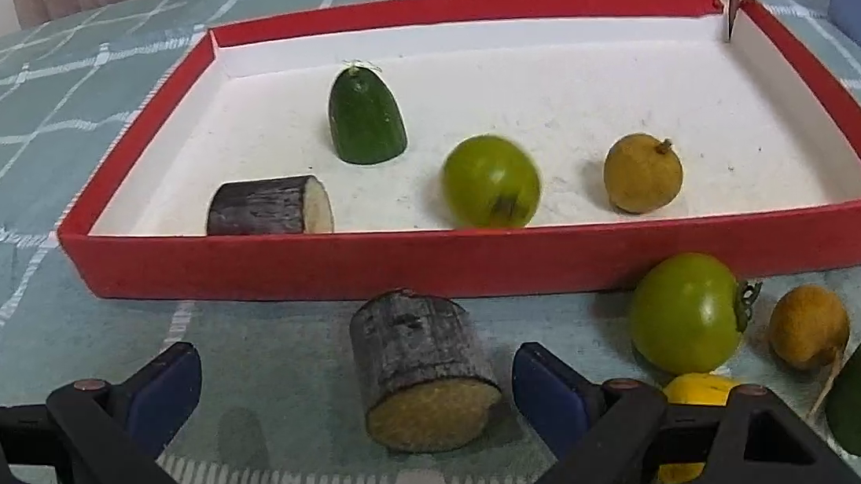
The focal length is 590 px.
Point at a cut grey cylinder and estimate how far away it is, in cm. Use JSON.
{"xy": [426, 377], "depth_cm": 13.3}
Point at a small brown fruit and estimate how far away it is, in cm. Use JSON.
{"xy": [640, 168], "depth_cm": 18.9}
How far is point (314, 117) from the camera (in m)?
0.292
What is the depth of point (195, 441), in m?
0.164
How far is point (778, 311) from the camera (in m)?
0.144
